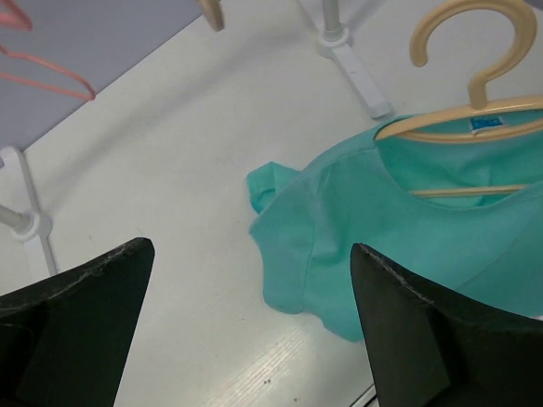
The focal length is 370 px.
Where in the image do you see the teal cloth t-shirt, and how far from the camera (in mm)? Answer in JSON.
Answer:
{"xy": [413, 232], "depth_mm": 364}

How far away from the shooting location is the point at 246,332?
0.489 metres

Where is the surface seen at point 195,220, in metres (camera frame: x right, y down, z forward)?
(-0.119, 0.027, 0.569)

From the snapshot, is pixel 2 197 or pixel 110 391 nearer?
pixel 110 391

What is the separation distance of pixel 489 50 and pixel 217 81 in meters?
0.461

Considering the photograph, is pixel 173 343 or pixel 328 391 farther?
pixel 173 343

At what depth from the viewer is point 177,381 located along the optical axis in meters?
0.479

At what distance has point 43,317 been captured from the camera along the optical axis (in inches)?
3.02

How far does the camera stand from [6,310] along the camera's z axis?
0.240ft

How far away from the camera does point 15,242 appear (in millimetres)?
615

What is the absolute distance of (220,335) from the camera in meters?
0.493

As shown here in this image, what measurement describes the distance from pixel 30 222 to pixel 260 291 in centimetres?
40.3

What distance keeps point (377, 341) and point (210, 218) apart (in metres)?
0.469

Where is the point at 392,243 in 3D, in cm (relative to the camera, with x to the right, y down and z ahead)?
(12.5, 4.2, 37.8)

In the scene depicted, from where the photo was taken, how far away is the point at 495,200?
332 millimetres

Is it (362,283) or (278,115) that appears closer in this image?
(362,283)

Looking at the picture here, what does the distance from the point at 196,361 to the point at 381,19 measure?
25.42 inches

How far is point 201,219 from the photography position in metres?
0.568
